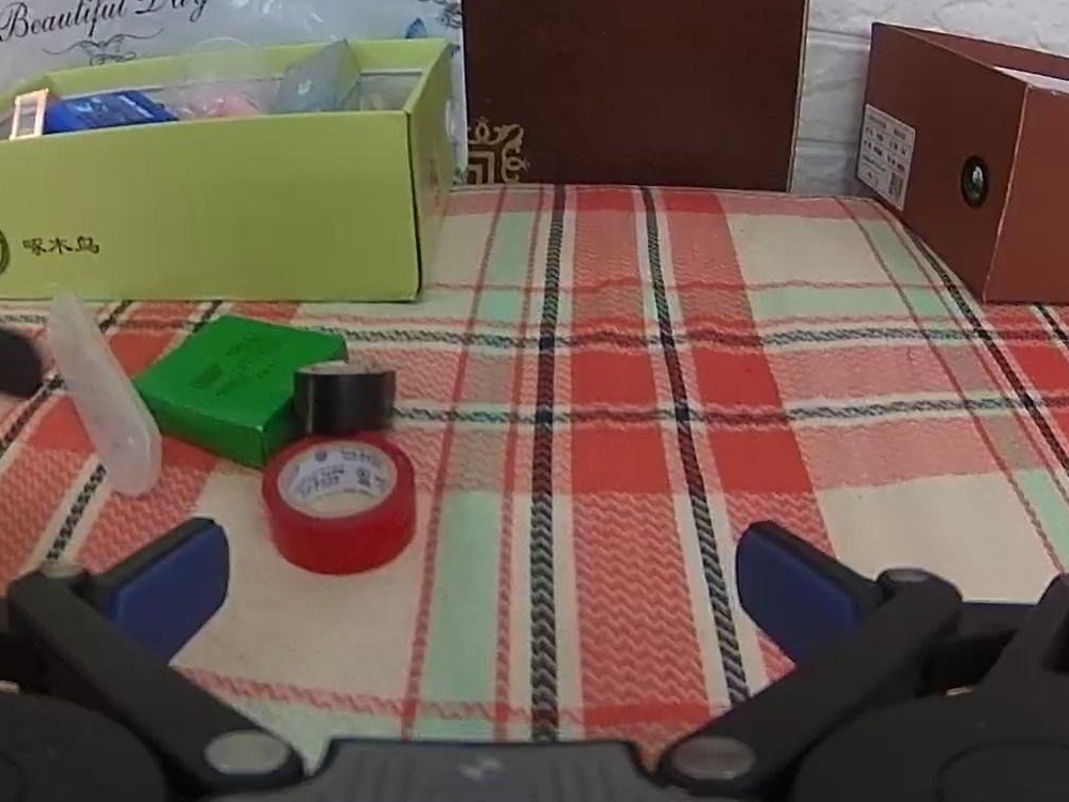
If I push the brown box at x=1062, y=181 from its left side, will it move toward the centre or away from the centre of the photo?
away from the centre
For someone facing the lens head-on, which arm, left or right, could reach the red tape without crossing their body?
right
